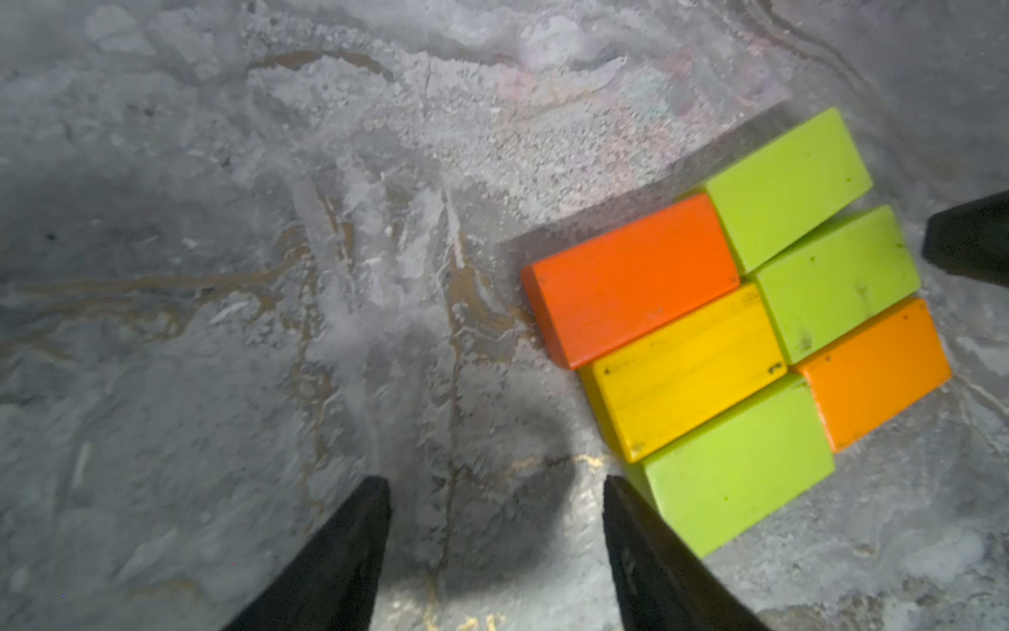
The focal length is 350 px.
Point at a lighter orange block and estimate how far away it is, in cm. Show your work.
Position in the image: (874, 370)
Edges: (851, 332), (901, 412)
Apparent size = sqrt((901 - 851)^2 + (412 - 332)^2) = 94 px
Real size: about 2.8 cm
Distance = focal length * real size / apparent size = 350 * 2.8 / 94 = 10.4 cm
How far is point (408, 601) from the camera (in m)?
0.097
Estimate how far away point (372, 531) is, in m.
0.085
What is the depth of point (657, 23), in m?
0.121
